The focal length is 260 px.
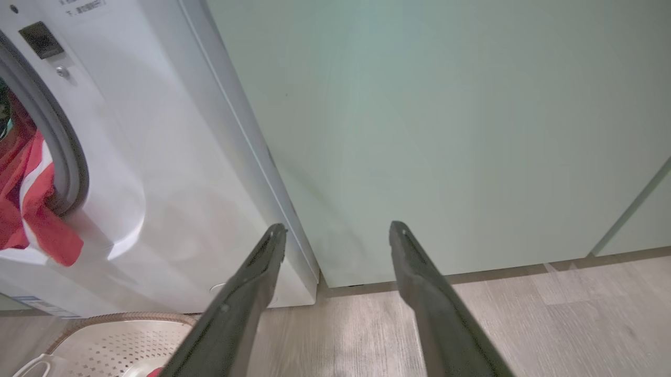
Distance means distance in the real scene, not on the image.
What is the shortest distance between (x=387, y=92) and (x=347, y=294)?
41.5 centimetres

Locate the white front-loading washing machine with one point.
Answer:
(157, 173)

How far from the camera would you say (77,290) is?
42.6 centimetres

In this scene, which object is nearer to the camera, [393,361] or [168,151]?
[168,151]

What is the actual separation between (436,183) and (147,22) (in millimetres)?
266

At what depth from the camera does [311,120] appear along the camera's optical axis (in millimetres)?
210

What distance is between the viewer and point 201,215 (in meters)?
0.282

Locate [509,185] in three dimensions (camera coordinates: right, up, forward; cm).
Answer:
(18.6, 0.5, 26.9)

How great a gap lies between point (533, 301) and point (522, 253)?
13.9 centimetres

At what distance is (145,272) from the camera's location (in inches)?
14.61

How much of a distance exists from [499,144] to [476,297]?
0.336 meters

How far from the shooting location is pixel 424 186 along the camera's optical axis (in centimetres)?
26.6

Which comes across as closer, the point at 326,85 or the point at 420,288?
the point at 420,288

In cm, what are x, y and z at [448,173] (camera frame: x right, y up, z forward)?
(11.4, 1.7, 25.4)

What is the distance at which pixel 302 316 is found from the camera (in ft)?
1.594

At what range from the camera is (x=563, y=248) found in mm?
365

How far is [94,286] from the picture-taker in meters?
0.407

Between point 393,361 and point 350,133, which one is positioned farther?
point 393,361
